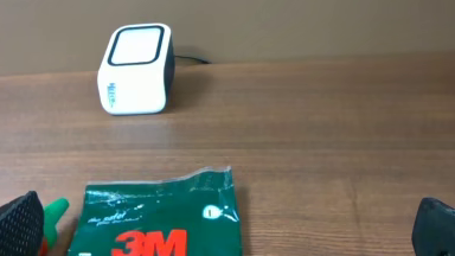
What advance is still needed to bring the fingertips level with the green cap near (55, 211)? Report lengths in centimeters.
17.8
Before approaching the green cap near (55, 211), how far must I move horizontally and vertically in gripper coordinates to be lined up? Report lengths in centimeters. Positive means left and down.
(15.1, 17.4)
